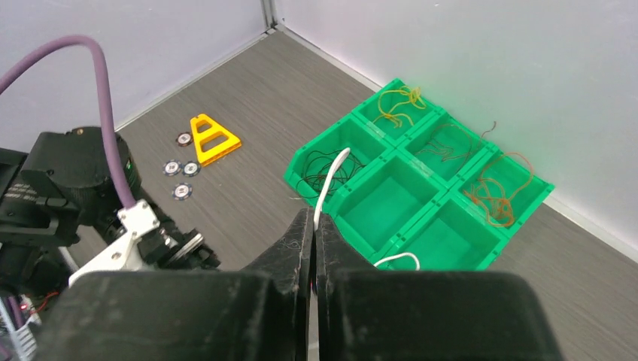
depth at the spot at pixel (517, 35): 0.51 m.
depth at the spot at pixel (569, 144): 0.56 m.
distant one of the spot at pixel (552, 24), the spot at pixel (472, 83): The spot at pixel (472, 83).
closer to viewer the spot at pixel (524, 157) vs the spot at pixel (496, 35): The spot at pixel (496, 35).
